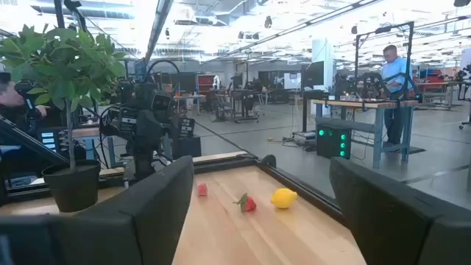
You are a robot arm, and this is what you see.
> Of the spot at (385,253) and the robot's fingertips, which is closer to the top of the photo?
the robot's fingertips
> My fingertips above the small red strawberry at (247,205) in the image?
yes
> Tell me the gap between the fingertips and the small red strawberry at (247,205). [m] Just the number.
0.442
